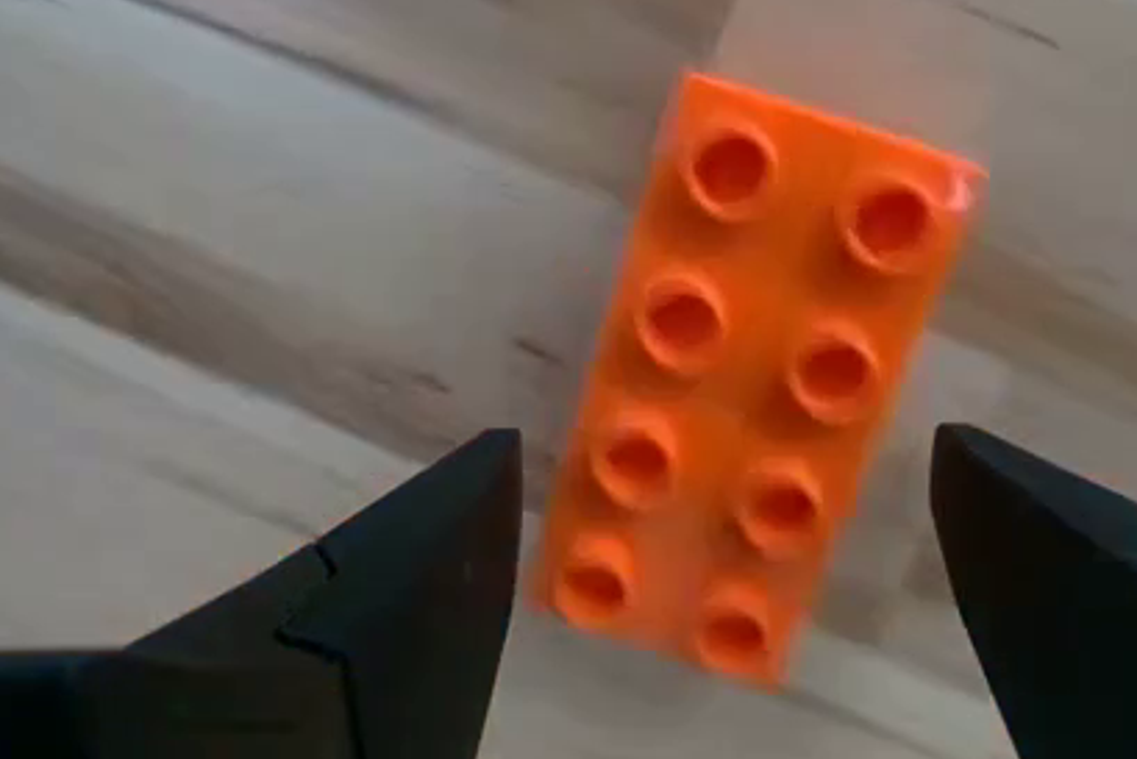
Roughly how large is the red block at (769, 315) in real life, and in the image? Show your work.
Physical size ≈ 6.3 cm
Edge pixels: (662, 648), (833, 118)
Size in pixels = √((833 − 662)² + (648 − 118)²) = 557 px
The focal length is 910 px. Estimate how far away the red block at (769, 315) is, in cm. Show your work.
Distance from the camera = focal length × physical size ÷ size in pixels = 910 × 6.3 ÷ 557 = 10.3 cm
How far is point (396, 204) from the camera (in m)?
0.120
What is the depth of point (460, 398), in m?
0.126
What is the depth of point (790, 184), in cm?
9.3
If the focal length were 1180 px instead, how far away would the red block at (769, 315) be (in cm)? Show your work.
Distance from the camera = focal length × physical size ÷ size in pixels = 1180 × 6.3 ÷ 557 = 13.3 cm
